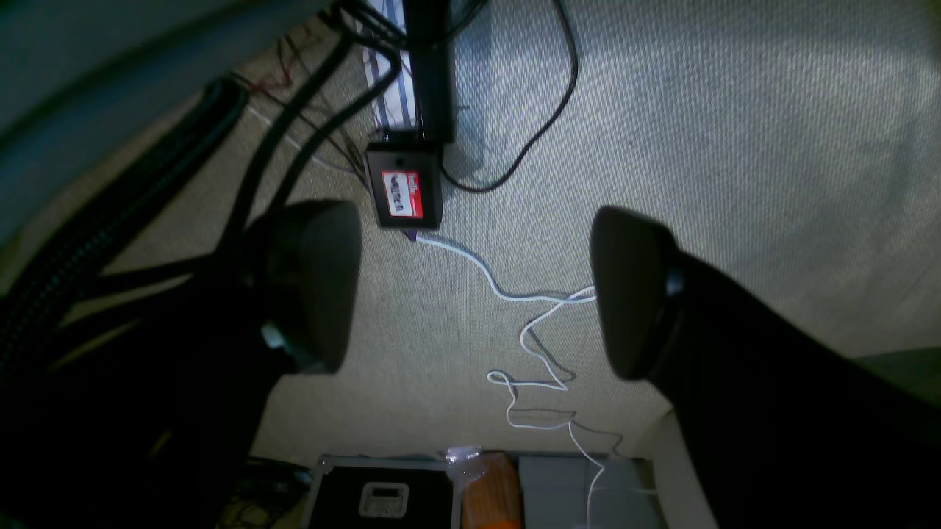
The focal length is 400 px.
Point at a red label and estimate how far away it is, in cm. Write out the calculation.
Position in the image: (402, 192)
Opposite edges: (399, 170), (405, 217)
Size in the image = √((405 − 399)² + (217 − 170)²) = 47 px
True size ≈ 6.3 cm
Depth = focal length × true size ÷ size in the image = 400 × 6.3 ÷ 47 = 53.6 cm
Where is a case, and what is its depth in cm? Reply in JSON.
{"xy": [381, 493], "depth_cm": 111.0}
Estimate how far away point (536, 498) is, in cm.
106.7
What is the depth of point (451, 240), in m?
0.61
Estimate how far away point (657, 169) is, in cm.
51.7
